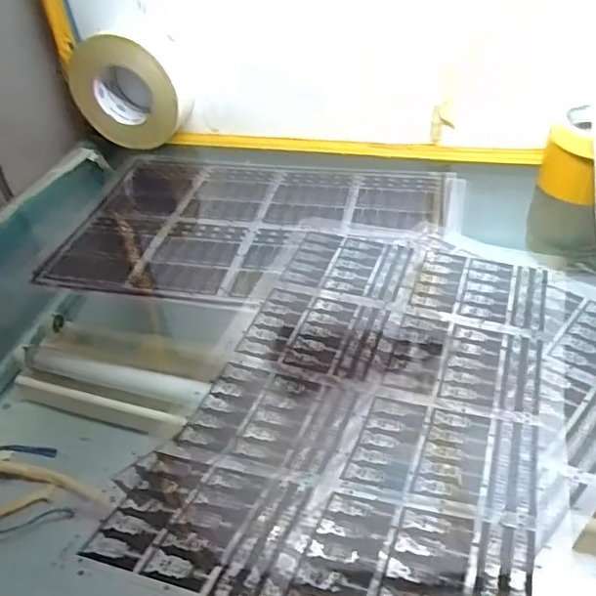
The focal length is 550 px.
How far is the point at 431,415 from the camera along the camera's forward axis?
14.71 inches

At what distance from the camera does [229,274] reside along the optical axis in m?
0.519

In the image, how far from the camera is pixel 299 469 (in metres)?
0.339

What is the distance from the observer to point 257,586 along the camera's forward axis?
0.872 feet

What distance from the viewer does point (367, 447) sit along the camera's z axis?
352 mm

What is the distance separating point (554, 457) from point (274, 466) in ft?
0.559

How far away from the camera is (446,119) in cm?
67.5

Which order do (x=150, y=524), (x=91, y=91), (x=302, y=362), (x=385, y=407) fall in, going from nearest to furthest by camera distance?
(x=150, y=524)
(x=385, y=407)
(x=302, y=362)
(x=91, y=91)

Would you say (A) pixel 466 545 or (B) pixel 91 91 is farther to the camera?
(B) pixel 91 91

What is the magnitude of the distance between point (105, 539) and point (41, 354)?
358 millimetres

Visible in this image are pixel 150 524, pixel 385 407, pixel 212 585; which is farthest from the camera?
pixel 385 407

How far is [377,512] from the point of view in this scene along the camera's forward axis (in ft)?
0.985

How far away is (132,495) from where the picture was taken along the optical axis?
1.091 feet

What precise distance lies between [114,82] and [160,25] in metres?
0.095

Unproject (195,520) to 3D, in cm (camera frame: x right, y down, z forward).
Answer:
(-5.7, 12.5, 31.0)

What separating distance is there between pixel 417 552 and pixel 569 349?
8.85 inches

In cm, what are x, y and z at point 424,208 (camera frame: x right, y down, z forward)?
(13.5, -9.6, 58.9)

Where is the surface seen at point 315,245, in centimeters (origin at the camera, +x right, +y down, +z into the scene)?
(1.7, -5.2, 54.4)

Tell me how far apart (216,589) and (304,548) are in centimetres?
4.7

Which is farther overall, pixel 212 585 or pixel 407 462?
pixel 407 462

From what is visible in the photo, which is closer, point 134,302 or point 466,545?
point 466,545

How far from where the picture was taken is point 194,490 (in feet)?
1.094

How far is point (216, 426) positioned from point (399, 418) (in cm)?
12.6
